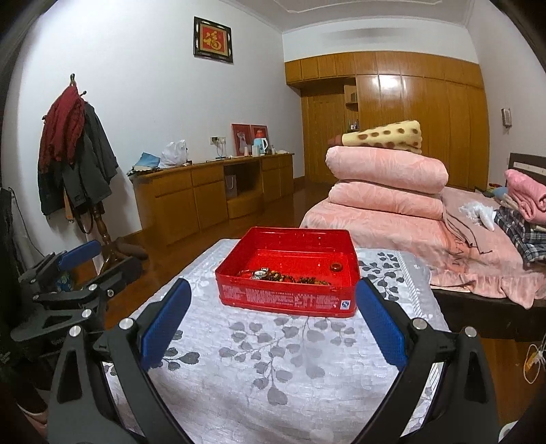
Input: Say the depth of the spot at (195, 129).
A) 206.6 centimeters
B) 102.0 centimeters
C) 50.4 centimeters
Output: A
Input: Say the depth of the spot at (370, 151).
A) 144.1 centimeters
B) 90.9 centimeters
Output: B
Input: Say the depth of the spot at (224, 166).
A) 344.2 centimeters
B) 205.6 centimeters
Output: B
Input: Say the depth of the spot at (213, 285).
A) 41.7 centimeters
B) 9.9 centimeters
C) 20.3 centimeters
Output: A
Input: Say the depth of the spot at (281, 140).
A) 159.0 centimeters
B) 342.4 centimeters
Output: B
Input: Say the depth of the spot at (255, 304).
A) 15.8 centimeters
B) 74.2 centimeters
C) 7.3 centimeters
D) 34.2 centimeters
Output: D
